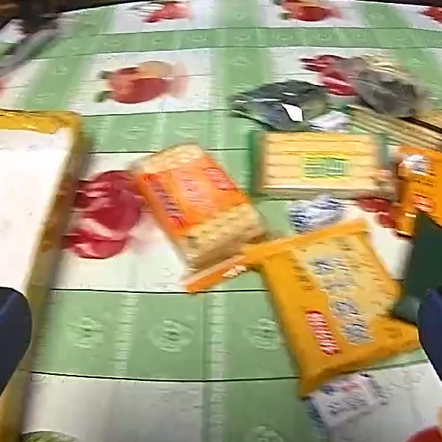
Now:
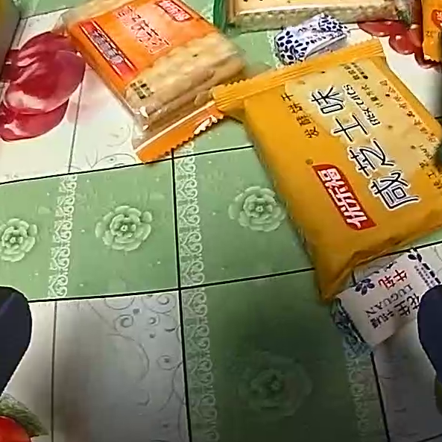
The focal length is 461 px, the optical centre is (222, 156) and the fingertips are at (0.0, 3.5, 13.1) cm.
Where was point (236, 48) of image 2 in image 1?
[261, 217]
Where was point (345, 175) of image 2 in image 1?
[325, 319]
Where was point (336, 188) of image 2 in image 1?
[318, 327]
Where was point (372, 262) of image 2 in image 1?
[336, 375]
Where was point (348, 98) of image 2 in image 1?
[335, 264]
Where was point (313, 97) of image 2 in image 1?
[310, 262]
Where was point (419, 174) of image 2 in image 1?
[375, 321]
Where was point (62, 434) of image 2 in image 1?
out of view
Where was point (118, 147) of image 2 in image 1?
[168, 278]
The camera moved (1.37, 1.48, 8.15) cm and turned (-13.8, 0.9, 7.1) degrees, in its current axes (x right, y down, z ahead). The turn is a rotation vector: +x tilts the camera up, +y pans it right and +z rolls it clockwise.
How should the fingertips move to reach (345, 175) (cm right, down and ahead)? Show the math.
In image 1: (325, 319)
Lens distortion: too large to triangulate
Estimated depth ≈ 15.3 cm
Right of the camera = (x - centre x) * depth / focal length = (345 - 222) * 15.3 / 461 = 4.1 cm
Down from the camera = (y - centre y) * depth / focal length = (175 - 156) * 15.3 / 461 = 0.6 cm
From the fingertips = (right, down, depth) - fingertips = (4.1, 0.6, 15.3) - (0.0, 3.5, 13.1) = (4.1, -2.9, 2.2) cm
Between the fingers? no
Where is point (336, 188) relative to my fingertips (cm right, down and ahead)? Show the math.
In image 1: (318, 327)
Lens distortion: too large to triangulate
Estimated depth ≈ 15.0 cm
Right of the camera = (x - centre x) * depth / focal length = (336 - 222) * 15.0 / 461 = 3.7 cm
Down from the camera = (y - centre y) * depth / focal length = (188 - 156) * 15.0 / 461 = 1.0 cm
From the fingertips = (right, down, depth) - fingertips = (3.7, 1.0, 15.0) - (0.0, 3.5, 13.1) = (3.7, -2.5, 1.9) cm
Between the fingers? no
